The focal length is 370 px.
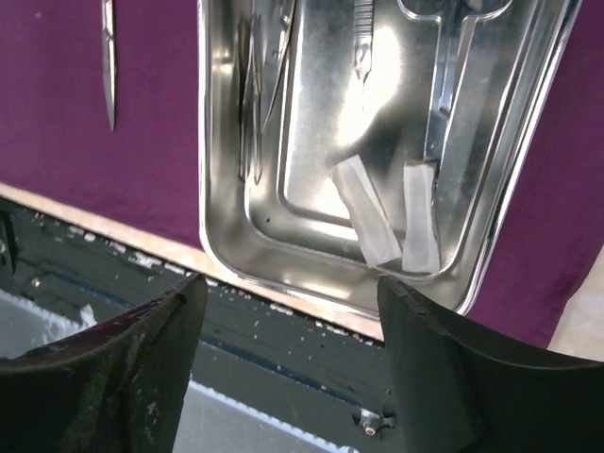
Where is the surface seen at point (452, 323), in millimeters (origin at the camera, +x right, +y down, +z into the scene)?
(38, 24, 93)

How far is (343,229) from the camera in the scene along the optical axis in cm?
24.0

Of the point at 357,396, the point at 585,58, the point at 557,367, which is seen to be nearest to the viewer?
the point at 557,367

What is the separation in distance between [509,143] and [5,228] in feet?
1.43

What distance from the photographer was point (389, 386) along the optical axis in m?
0.28

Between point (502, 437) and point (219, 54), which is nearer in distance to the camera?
point (502, 437)

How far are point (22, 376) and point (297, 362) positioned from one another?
26.6 cm

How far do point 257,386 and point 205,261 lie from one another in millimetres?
121

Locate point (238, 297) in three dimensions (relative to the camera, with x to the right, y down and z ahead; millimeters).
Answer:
(-51, 55, 297)

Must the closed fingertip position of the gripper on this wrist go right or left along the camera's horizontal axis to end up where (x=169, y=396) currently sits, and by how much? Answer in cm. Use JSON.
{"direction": "left", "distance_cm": 3.5}

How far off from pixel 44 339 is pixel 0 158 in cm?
20.7

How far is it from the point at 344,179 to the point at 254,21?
10.6cm

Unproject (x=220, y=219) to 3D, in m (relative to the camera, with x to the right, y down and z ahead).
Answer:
(-0.052, -0.007, 0.236)

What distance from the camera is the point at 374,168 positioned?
218mm

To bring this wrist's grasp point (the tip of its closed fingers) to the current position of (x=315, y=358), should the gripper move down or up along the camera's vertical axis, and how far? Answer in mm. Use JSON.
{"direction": "down", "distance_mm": 81}

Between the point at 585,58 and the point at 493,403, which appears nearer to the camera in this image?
the point at 493,403

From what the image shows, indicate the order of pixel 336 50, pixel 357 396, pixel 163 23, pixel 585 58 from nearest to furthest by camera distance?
1. pixel 585 58
2. pixel 336 50
3. pixel 163 23
4. pixel 357 396

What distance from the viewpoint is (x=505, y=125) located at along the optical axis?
18.5cm

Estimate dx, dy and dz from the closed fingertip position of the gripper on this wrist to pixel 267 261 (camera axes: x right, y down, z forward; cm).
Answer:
(-1.9, 0.1, 9.7)

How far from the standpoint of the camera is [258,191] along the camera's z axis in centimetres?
25.2

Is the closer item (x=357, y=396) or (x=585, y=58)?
(x=585, y=58)

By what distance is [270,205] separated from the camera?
0.25m

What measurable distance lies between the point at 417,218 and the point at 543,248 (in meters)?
0.07

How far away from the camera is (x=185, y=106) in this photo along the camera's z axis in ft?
0.82

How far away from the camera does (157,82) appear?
24.9cm

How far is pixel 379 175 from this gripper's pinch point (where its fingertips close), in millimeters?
100

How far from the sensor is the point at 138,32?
24.1 cm
